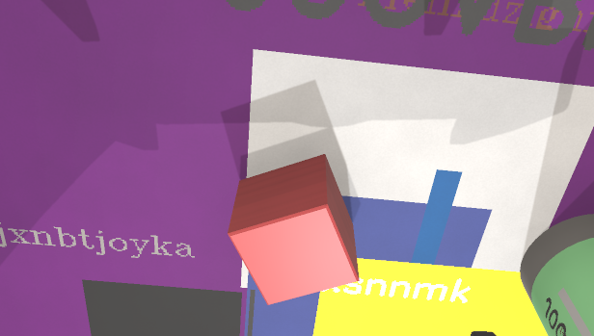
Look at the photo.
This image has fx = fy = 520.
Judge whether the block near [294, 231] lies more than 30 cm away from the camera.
no

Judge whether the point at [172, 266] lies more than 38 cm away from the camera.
no

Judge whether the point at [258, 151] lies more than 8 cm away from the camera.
yes

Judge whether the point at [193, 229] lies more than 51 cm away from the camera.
no

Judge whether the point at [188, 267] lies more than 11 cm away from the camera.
yes

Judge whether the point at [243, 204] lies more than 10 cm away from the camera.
yes

